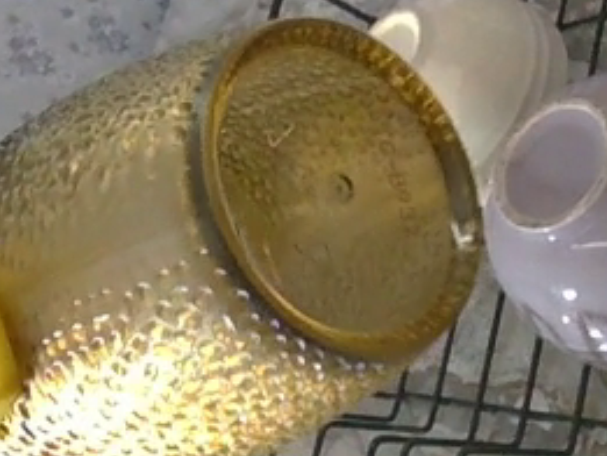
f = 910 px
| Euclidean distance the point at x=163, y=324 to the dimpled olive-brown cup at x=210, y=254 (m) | 0.013 |
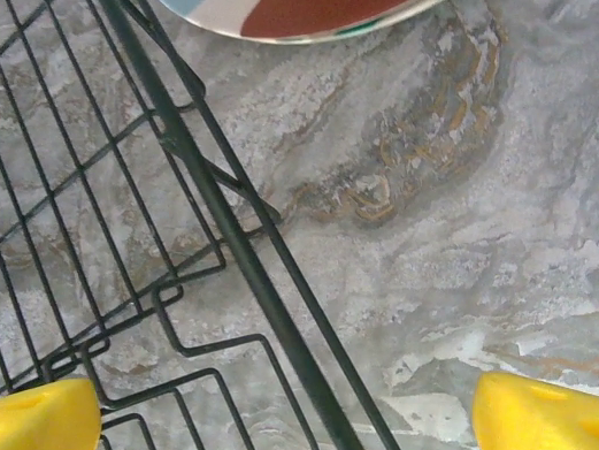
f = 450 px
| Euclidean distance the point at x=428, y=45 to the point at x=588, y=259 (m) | 0.113 |
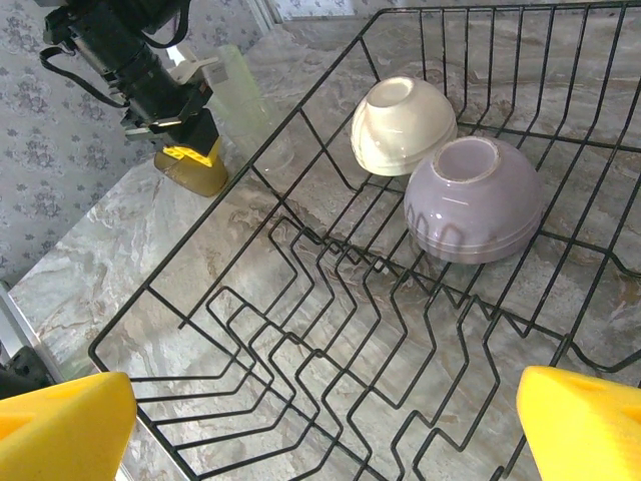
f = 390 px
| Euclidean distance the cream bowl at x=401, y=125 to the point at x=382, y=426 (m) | 0.268 |
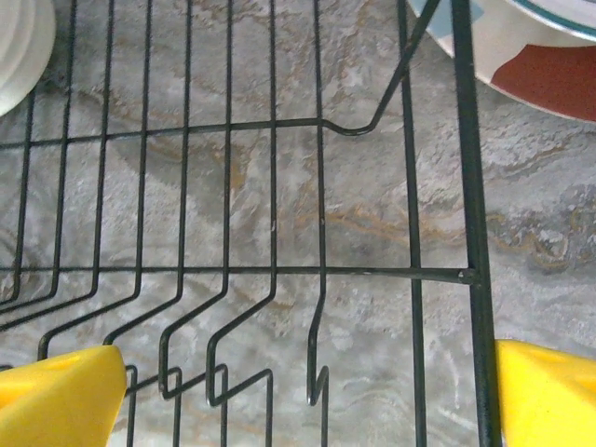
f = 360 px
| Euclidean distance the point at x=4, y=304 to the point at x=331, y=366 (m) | 0.216 |
